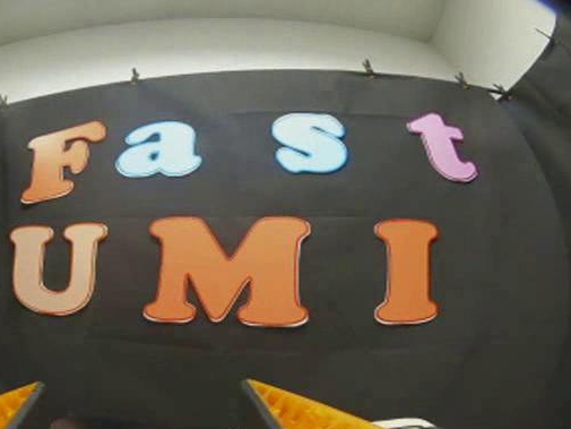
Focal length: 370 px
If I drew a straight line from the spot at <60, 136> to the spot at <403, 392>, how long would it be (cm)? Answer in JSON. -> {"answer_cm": 121.3}
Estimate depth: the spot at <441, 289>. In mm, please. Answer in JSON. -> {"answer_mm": 834}
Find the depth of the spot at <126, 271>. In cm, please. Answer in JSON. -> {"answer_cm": 79.6}
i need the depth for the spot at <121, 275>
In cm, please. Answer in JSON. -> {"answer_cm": 79.0}
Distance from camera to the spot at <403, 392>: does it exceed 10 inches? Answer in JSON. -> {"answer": true}
